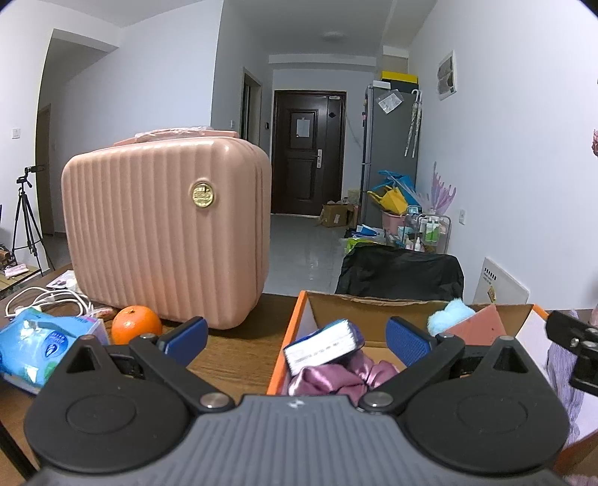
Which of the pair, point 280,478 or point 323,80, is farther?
point 323,80

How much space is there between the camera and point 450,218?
1710 mm

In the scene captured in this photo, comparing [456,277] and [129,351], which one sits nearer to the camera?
[129,351]

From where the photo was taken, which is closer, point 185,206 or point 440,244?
point 185,206

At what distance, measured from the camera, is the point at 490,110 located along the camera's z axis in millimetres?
1088

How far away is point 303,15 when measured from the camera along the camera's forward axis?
2333mm

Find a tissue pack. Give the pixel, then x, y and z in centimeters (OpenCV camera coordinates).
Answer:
(323, 346), at (1.9, 6.9, 19.3)

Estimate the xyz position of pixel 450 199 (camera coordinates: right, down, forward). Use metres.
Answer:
(1.073, -0.358, 1.739)

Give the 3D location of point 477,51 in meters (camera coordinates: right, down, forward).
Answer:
(1.059, -1.168, 1.064)

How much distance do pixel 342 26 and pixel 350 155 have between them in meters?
2.125

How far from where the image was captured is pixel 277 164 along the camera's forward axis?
4489 mm

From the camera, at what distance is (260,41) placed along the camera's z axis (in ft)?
10.240

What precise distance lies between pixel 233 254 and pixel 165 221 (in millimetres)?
88

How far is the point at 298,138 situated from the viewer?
169.89 inches

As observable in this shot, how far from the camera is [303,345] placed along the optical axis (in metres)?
0.199

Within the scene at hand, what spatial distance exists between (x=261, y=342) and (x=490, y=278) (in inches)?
49.12

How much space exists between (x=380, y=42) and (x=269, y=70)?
5.970ft

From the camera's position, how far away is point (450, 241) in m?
1.692
